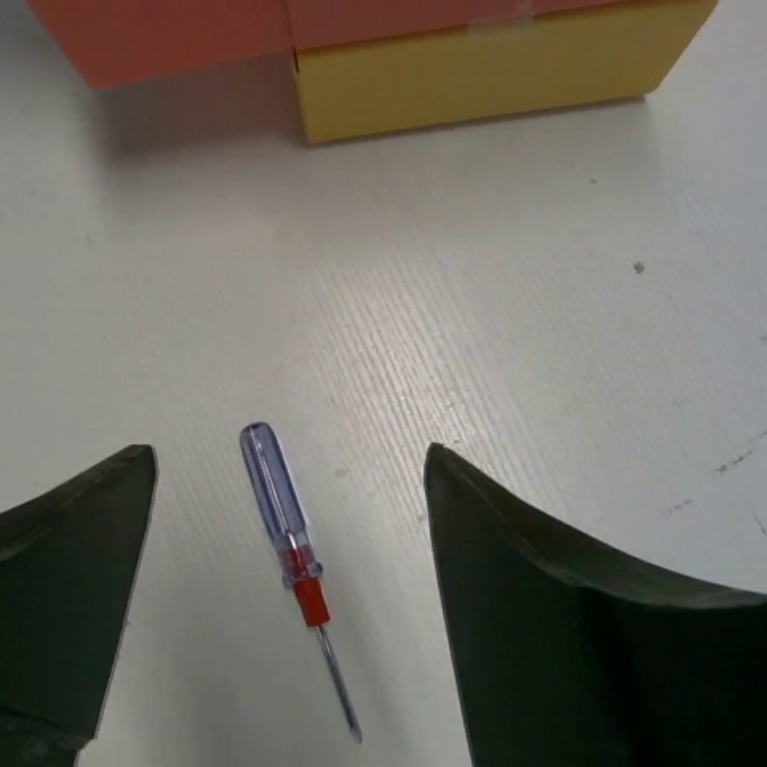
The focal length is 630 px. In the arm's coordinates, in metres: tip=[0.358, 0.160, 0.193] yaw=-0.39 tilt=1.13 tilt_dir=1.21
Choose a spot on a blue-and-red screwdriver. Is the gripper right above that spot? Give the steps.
Blue-and-red screwdriver: pixel (280, 510)
Spot straight below the gripper: (322, 507)
Error right in the picture ≈ -0.021 m
Error up in the picture ≈ -0.002 m
Picture right, in the arm's axes = (cos(yaw), sin(yaw)) = (cos(-0.39), sin(-0.39)) = (0.925, -0.380)
Picture up, in the arm's axes = (-sin(yaw), cos(yaw)) = (0.380, 0.925)
Move = error right * picture right + error up * picture up = -0.021 * (0.925, -0.380) + (-0.002) * (0.380, 0.925) = (-0.020, 0.006) m
Target = tip + move = (0.358, 0.160) + (-0.020, 0.006) = (0.338, 0.166) m
Distance to move = sqrt((-0.020)^2 + 0.006^2) = 0.021 m
Lined up (within 0.02 m)? 0.021 >= 0.02, so no
